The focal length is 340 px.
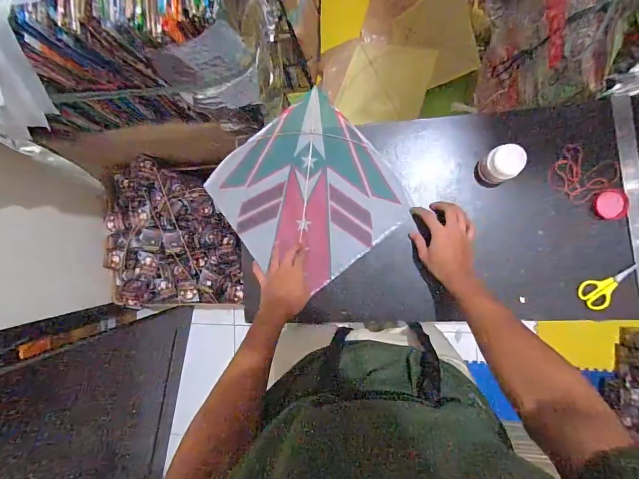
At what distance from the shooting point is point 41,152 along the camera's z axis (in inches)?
29.02

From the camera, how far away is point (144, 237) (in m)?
1.050

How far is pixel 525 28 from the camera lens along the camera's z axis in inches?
34.62

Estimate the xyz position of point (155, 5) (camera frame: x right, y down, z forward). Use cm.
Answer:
(-19.8, -28.3, 41.6)

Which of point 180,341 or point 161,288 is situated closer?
point 161,288

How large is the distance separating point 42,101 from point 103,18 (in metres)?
0.200

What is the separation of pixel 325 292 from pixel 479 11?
105.0 cm

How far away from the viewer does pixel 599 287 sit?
622mm

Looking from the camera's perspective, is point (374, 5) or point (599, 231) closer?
point (599, 231)

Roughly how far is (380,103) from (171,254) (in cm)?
109.8

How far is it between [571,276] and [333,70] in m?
1.180

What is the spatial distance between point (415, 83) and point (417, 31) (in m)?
0.194

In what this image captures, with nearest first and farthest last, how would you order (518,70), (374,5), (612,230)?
1. (612,230)
2. (518,70)
3. (374,5)

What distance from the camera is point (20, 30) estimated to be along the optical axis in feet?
1.403

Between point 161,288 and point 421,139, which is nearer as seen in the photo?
point 421,139

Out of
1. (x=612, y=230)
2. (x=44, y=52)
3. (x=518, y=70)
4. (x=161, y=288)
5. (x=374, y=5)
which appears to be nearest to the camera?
(x=44, y=52)

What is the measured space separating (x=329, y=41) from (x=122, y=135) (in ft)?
3.415

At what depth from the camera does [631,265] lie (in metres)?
0.616

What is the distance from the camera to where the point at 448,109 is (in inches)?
50.09

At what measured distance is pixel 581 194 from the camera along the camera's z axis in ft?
2.081

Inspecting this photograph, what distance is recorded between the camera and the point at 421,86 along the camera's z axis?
1502mm

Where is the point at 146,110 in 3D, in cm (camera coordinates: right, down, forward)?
(-35.5, -26.5, 71.0)

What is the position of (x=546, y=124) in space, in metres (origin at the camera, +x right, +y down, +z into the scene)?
(0.427, -0.218, 0.649)
